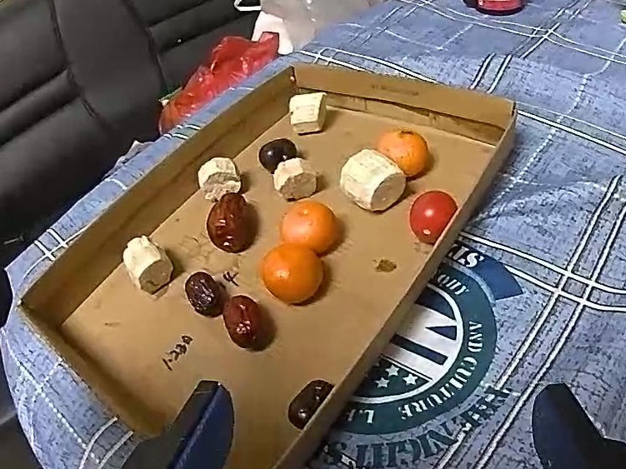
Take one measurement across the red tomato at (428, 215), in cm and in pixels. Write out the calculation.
Physical span ≈ 3.1 cm
Endpoints: (415, 235), (444, 192)
Apparent span = √((444 - 415)² + (235 - 192)²) = 52 px
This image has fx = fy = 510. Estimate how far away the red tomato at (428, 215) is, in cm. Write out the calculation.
Distance from the camera = focal length · physical span / apparent span = 510 · 3.1 / 52 = 30.4 cm
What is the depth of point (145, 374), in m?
0.26
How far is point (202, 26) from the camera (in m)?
1.05
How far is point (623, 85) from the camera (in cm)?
39.5
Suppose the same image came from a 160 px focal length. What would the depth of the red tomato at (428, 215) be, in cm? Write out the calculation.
Distance from the camera = focal length · physical span / apparent span = 160 · 3.1 / 52 = 9.5 cm
